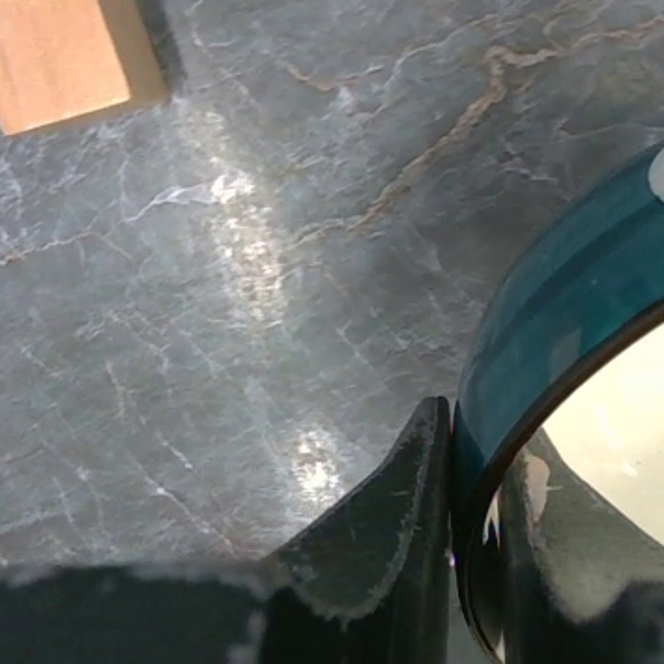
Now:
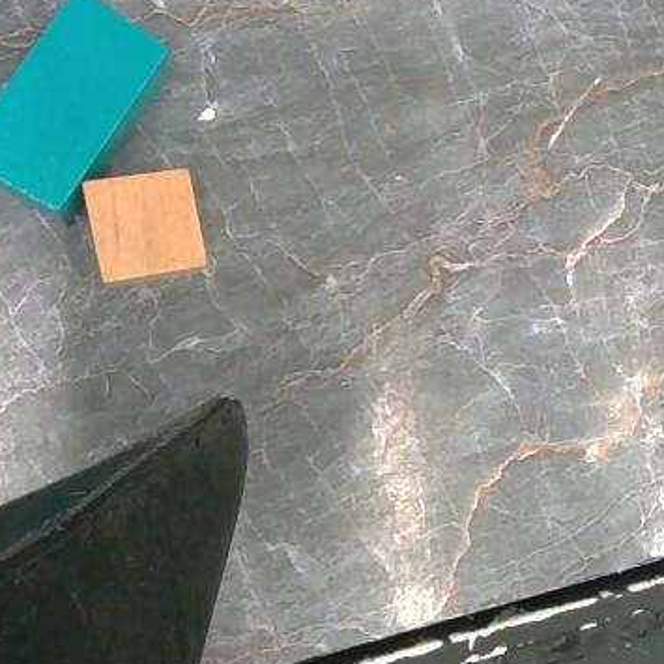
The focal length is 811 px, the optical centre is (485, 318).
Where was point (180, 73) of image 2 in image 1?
out of view
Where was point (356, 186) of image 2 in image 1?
out of view
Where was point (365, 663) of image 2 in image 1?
hidden
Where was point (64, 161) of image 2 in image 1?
out of view
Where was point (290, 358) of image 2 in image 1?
[301, 205]
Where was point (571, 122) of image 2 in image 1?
out of view
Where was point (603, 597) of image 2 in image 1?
out of view
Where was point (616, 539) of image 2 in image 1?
out of view
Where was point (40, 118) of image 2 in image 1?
out of view
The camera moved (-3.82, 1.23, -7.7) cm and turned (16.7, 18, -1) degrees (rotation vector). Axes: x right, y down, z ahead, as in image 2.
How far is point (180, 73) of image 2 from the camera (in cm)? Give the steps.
Same point in image 1: out of view, so can't triangulate
Depth ≈ 22.5 cm
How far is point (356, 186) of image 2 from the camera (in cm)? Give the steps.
Same point in image 1: out of view, so can't triangulate
Depth ≈ 24.4 cm
